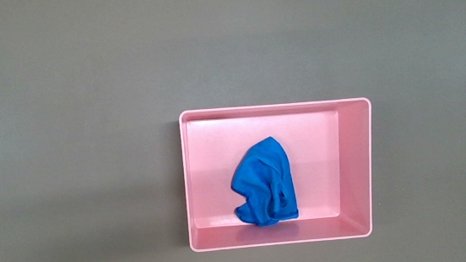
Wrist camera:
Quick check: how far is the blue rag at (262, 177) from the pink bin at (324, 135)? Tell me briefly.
About 6.1 in, straight-line.
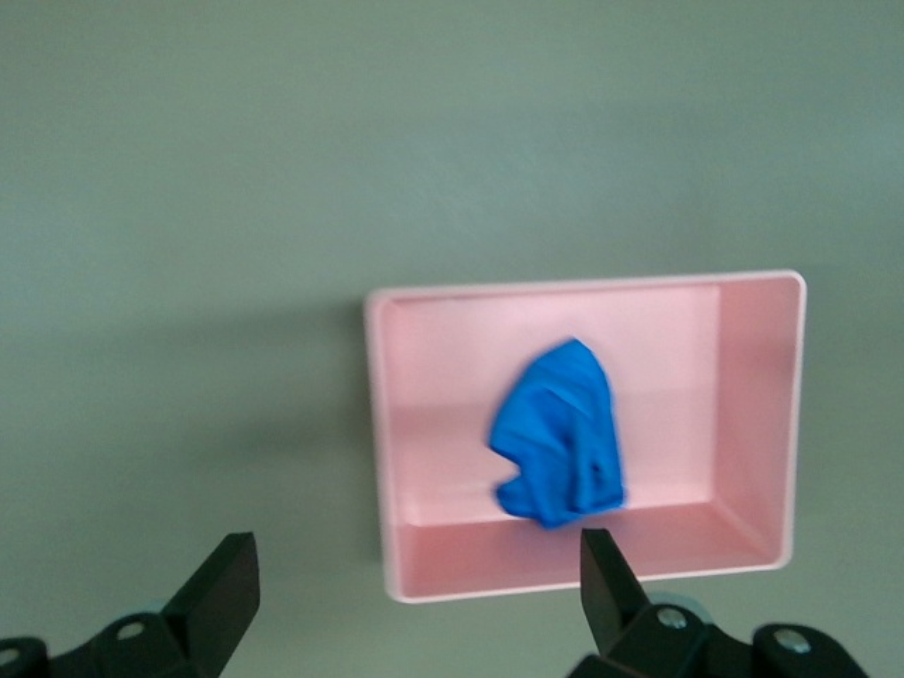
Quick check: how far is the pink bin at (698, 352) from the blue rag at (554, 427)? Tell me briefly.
About 6.2 in, straight-line.
